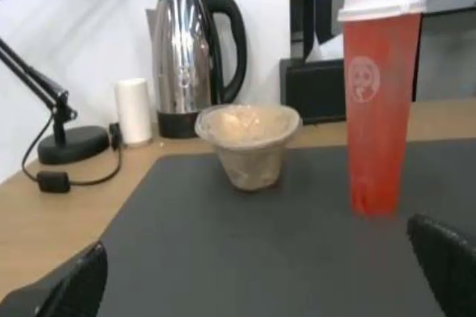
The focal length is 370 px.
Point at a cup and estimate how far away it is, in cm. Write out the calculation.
Location: (381, 15)
Edge pixels: (345, 78), (412, 87)
Span in the image = sqrt((412 - 345)^2 + (87 - 78)^2) = 68 px
True span ≈ 6.8 cm
Distance from the camera = focal length * true span / span in the image = 370 * 6.8 / 68 = 37.0 cm
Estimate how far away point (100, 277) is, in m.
0.108
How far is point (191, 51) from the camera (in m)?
0.755
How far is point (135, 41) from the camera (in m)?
0.899
